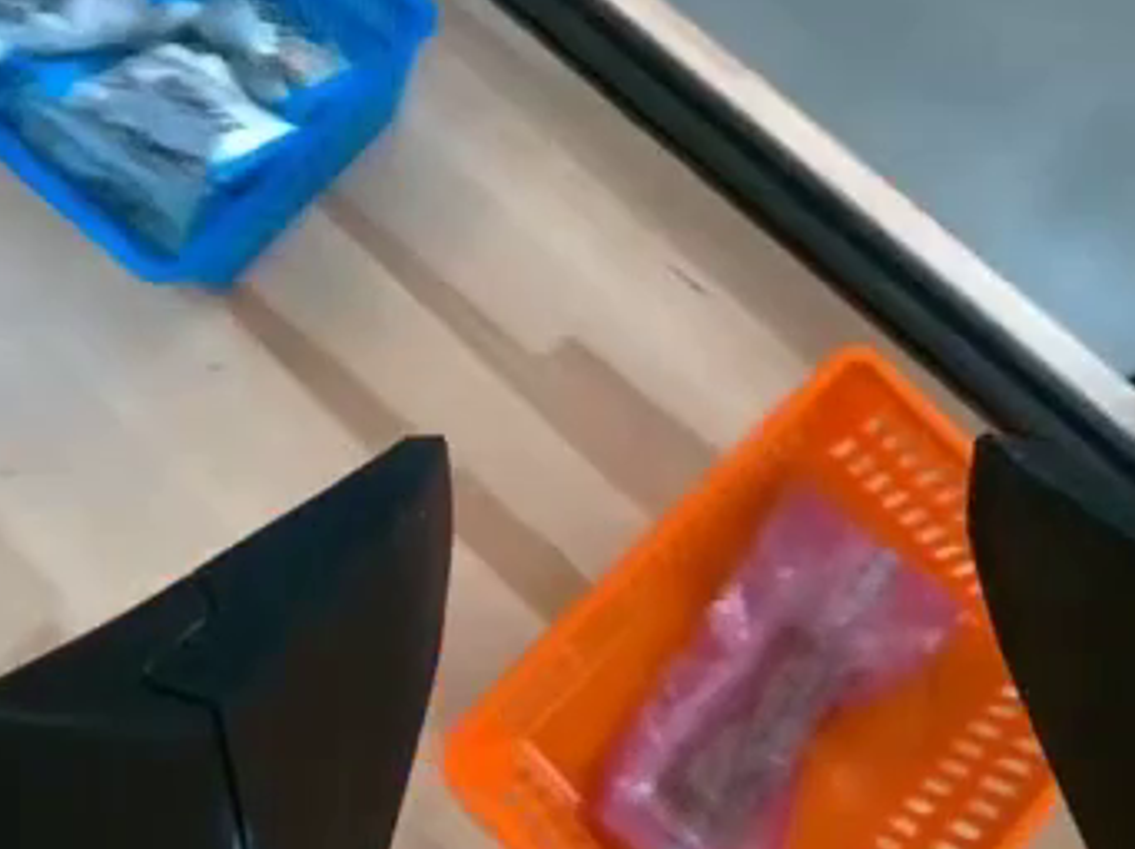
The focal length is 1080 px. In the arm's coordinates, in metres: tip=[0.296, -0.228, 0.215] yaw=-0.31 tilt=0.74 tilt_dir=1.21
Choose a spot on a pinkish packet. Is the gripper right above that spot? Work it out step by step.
Pinkish packet: at (761, 668)
Where the gripper would land: (625, 639)
Error right in the picture ≈ 0.039 m
Error up in the picture ≈ -0.007 m
Picture right, in the arm's axes = (cos(yaw), sin(yaw)) = (cos(-0.31), sin(-0.31)) = (0.952, -0.305)
Picture up, in the arm's axes = (-sin(yaw), cos(yaw)) = (0.305, 0.952)
Move = error right × picture right + error up × picture up = 0.039 × (0.952, -0.305) + (-0.007) × (0.305, 0.952) = (0.035, -0.019) m
Goal = tip + move = (0.296, -0.228) + (0.035, -0.019) = (0.331, -0.247) m
Length of the move = √(0.035² + (-0.019)²) = 0.040 m
Lined up (within 0.02 m)? 0.040 ≥ 0.02, so no
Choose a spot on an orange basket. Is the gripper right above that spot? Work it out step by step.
Orange basket: at (867, 495)
Where the gripper would land: (625, 639)
Error right in the picture ≈ 0.073 m
Error up in the picture ≈ 0.042 m
Picture right, in the arm's axes = (cos(yaw), sin(yaw)) = (cos(-0.31), sin(-0.31)) = (0.952, -0.305)
Picture up, in the arm's axes = (-sin(yaw), cos(yaw)) = (0.305, 0.952)
Move = error right × picture right + error up × picture up = 0.073 × (0.952, -0.305) + 0.042 × (0.305, 0.952) = (0.082, 0.018) m
Goal = tip + move = (0.296, -0.228) + (0.082, 0.018) = (0.378, -0.210) m
Length of the move = √(0.082² + 0.018²) = 0.084 m
Lined up (within 0.02 m)? 0.084 ≥ 0.02, so no
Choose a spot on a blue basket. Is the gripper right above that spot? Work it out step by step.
Blue basket: at (127, 24)
Where the gripper would land: (625, 639)
Error right in the picture ≈ -0.154 m
Error up in the picture ≈ 0.171 m
Picture right, in the arm's axes = (cos(yaw), sin(yaw)) = (cos(-0.31), sin(-0.31)) = (0.952, -0.305)
Picture up, in the arm's axes = (-sin(yaw), cos(yaw)) = (0.305, 0.952)
Move = error right × picture right + error up × picture up = -0.154 × (0.952, -0.305) + 0.171 × (0.305, 0.952) = (-0.094, 0.210) m
Goal = tip + move = (0.296, -0.228) + (-0.094, 0.210) = (0.202, -0.018) m
Length of the move = √((-0.094)² + 0.210²) = 0.230 m
Lined up (within 0.02 m)? 0.230 ≥ 0.02, so no
